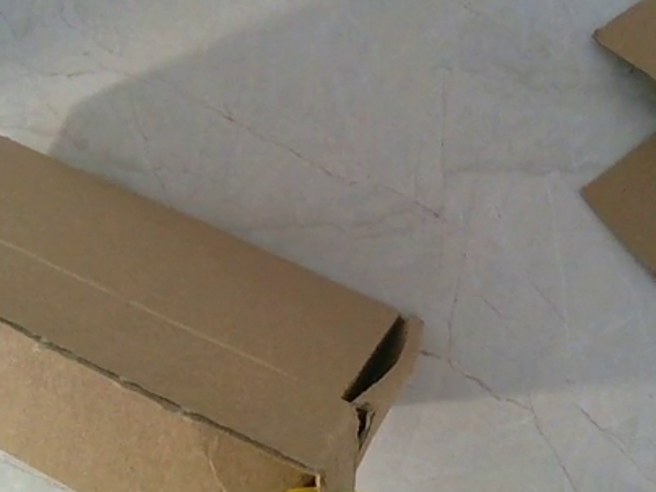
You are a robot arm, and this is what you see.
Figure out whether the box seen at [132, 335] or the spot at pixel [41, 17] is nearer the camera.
The box seen at [132, 335].
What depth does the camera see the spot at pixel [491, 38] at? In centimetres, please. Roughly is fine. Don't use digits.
Twenty-five centimetres.
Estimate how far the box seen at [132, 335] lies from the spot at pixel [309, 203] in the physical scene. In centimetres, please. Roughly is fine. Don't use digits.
Sixteen centimetres.
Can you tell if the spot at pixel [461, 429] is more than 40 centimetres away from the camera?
No.
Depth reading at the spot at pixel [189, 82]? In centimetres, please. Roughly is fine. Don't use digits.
Twenty-eight centimetres.
